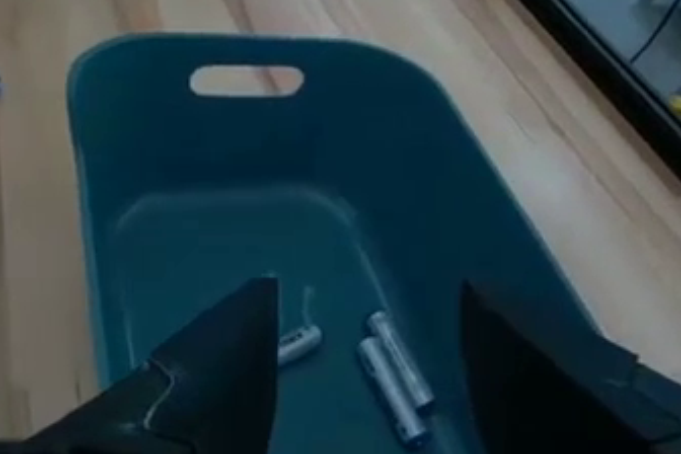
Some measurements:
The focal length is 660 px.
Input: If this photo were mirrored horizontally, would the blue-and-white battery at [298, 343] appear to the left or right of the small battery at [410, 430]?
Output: right
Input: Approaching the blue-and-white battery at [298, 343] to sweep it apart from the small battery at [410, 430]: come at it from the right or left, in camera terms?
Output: right
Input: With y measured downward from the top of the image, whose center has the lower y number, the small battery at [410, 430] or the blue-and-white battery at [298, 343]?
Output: the blue-and-white battery
